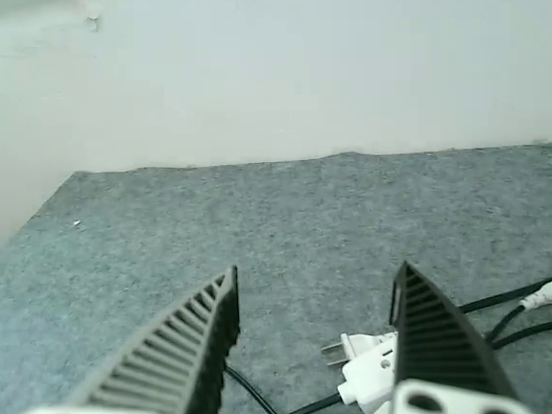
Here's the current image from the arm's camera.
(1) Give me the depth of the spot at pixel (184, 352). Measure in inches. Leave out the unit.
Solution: 4
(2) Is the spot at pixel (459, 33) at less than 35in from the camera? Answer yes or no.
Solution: Yes
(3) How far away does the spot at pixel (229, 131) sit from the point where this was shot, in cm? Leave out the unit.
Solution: 50
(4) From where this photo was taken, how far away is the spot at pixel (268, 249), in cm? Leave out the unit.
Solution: 39
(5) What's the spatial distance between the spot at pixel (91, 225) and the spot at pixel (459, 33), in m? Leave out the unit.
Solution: 0.42
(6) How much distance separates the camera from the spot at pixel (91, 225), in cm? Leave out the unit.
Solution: 49
